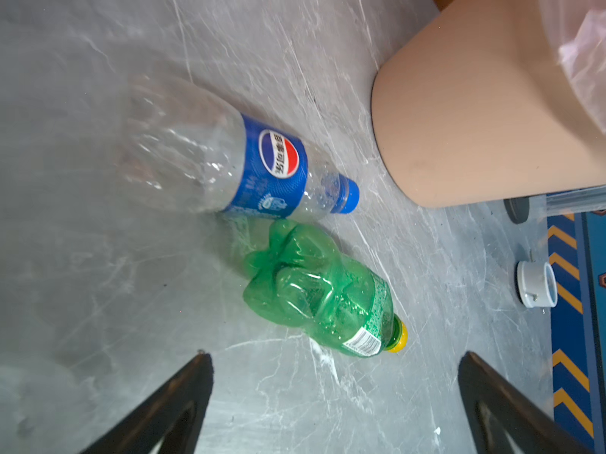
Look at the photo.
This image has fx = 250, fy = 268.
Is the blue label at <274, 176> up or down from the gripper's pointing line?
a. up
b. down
a
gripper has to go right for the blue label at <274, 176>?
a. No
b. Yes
a
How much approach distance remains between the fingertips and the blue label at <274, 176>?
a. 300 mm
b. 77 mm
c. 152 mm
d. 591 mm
b
